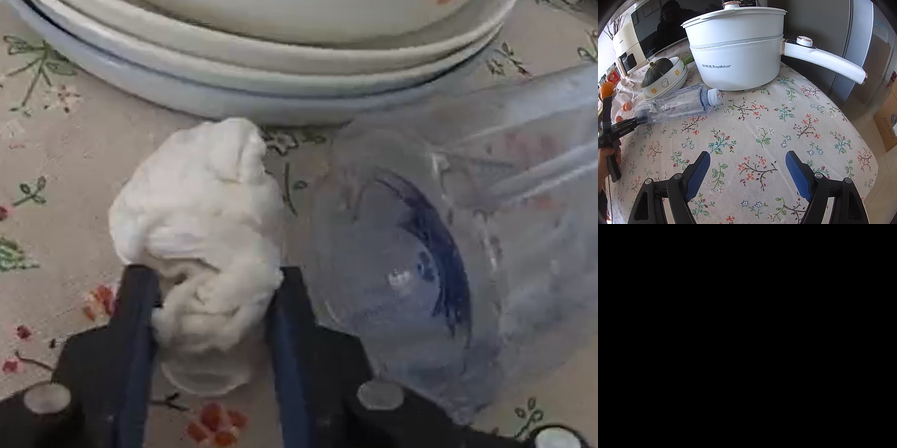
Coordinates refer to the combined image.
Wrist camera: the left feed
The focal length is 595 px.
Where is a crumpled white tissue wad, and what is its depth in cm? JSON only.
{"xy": [204, 235], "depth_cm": 10.9}
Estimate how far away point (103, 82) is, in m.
0.160
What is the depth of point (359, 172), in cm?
10.4
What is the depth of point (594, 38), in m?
0.214
